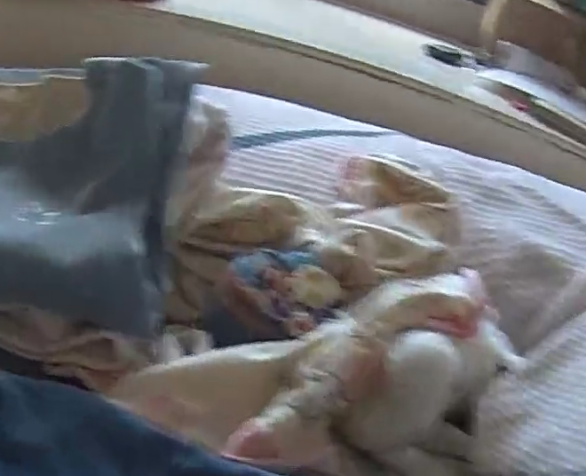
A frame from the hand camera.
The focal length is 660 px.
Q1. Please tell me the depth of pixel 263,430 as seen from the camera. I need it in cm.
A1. Its depth is about 31.2 cm.

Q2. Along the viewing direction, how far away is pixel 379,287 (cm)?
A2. 39.3 cm.

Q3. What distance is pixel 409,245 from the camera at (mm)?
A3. I'd estimate 413 mm.

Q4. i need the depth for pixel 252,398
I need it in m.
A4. Estimated at 0.330 m.

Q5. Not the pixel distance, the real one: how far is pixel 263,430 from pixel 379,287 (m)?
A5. Just about 0.123 m.

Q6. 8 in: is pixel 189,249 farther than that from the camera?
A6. yes

